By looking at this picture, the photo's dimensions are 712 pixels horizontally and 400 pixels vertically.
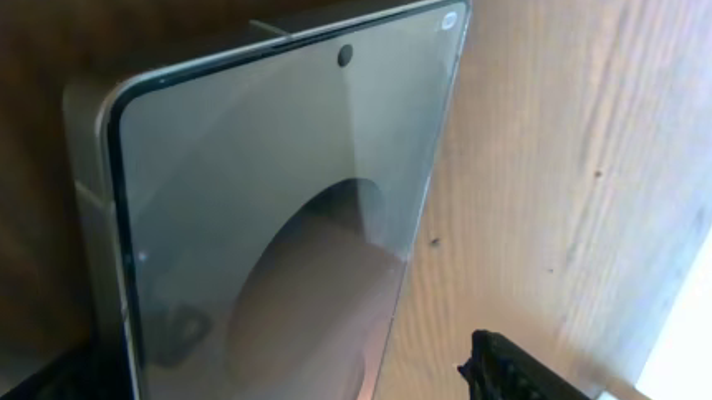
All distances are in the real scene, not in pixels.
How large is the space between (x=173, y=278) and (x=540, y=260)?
0.214 metres

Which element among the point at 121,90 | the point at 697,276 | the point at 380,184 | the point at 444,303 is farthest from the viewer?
the point at 697,276

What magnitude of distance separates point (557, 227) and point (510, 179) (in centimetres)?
7.8

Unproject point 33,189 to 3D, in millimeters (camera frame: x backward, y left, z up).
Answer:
(-72, 45, 1)

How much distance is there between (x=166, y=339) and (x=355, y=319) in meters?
0.064

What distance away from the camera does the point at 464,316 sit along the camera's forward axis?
22.3 centimetres

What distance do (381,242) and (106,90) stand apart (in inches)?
3.27

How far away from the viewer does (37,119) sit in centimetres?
6.7

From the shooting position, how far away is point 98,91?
5.9 cm

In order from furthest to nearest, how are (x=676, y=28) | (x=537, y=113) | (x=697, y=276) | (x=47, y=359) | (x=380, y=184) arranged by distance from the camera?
(x=697, y=276) > (x=676, y=28) > (x=537, y=113) > (x=380, y=184) > (x=47, y=359)

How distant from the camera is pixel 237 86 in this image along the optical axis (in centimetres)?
7.1

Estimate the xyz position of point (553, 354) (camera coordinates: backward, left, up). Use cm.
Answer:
(-39.4, -13.6, -10.7)

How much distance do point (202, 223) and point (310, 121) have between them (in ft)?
0.078

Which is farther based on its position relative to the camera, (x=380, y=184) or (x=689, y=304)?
(x=689, y=304)

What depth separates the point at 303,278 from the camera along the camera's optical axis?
0.357 ft

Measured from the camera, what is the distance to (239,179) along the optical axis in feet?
0.261

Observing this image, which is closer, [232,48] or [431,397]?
[232,48]

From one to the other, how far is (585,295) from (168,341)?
343mm

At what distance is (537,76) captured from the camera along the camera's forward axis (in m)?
0.164

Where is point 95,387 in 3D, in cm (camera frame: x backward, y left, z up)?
(-8.3, 4.1, -3.0)

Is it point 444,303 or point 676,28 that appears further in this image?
point 676,28

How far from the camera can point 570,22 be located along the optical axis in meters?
0.163

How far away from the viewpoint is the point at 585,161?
0.234 meters
